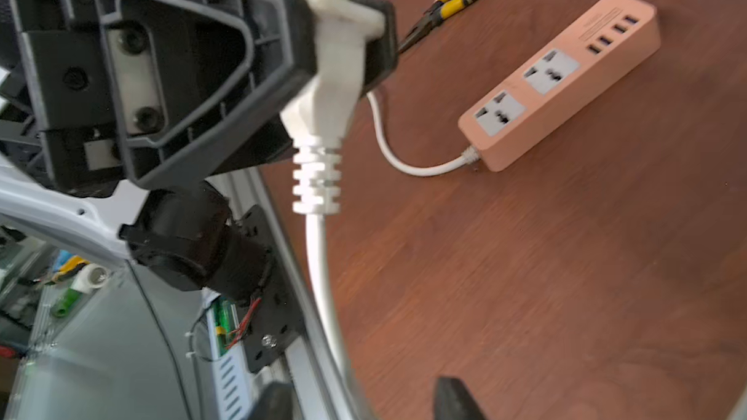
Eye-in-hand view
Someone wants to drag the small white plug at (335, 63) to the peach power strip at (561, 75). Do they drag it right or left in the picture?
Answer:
Right.
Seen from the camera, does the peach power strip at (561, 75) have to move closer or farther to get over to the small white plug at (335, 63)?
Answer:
Closer.
